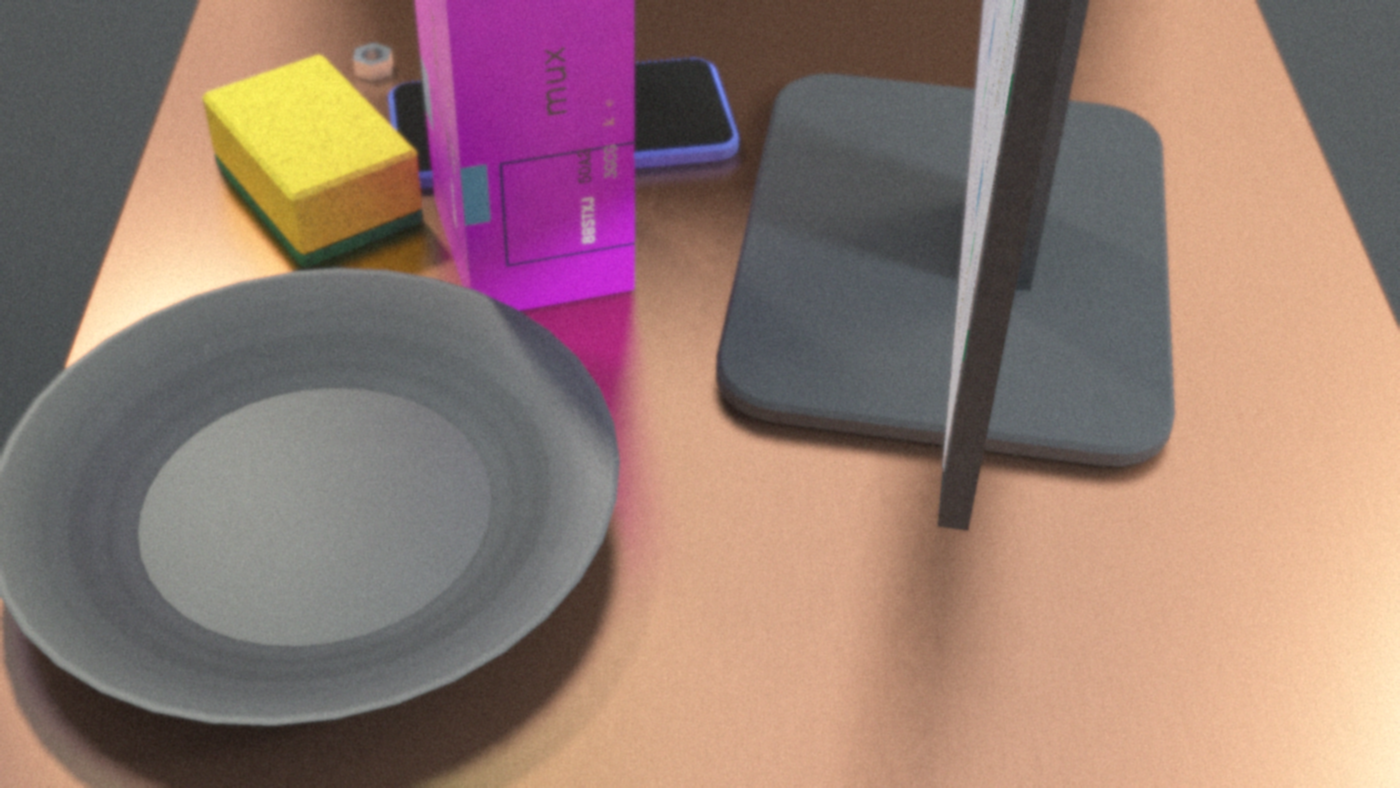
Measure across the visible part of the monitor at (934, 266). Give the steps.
Actual size ≈ 17.4 cm
Edges: (734, 276), (1167, 256)
Apparent size = √((1167 - 734)² + (276 - 256)²) = 433 px
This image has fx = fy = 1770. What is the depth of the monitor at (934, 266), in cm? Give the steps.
Depth = focal length · actual size / apparent size = 1770 · 17.4 / 433 = 71.1 cm
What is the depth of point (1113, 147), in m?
0.76
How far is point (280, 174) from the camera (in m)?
0.69
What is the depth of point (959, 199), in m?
0.73
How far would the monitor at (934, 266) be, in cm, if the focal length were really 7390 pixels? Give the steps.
Depth = focal length · actual size / apparent size = 7390 · 17.4 / 433 = 297.0 cm
